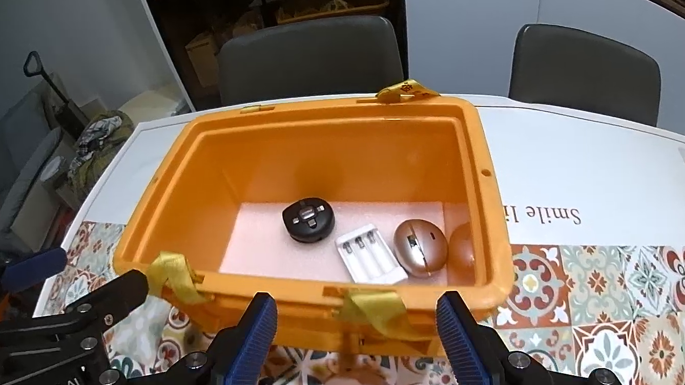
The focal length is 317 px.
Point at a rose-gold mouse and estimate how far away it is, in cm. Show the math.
Pixel: (420, 247)
Edge pixels: (397, 258), (443, 235)
Apparent size = √((443 − 397)² + (258 − 235)²) = 51 px
True size ≈ 5.1 cm
Depth = focal length × true size ÷ apparent size = 317 × 5.1 ÷ 51 = 31.7 cm
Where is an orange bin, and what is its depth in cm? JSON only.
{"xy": [489, 214], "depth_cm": 18.7}
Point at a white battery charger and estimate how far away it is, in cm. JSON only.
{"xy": [370, 254], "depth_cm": 32.3}
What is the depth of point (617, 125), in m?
0.432
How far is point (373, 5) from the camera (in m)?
0.845
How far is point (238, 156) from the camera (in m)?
0.329
